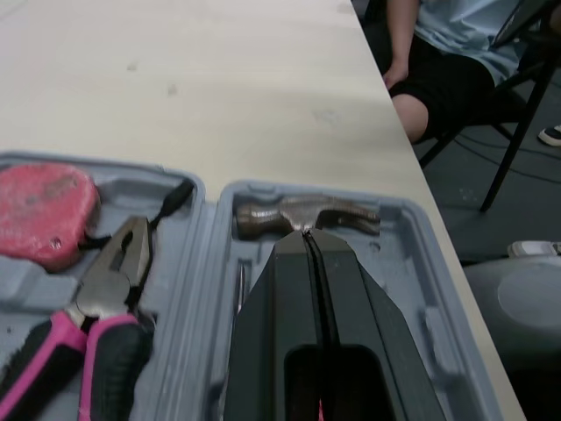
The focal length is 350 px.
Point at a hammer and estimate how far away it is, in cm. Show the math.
Pixel: (304, 212)
Edge pixels: (237, 217), (376, 213)
Size in the image = sqrt((376 - 237)**2 + (217 - 213)**2) = 139 px
True size ~ 8.0 cm
Distance = focal length * true size / size in the image = 350 * 8.0 / 139 = 20.1 cm
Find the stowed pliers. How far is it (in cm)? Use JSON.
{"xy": [100, 332], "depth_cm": 13.2}
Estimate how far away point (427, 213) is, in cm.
22.0
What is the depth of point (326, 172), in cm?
23.4
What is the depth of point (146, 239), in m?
0.167
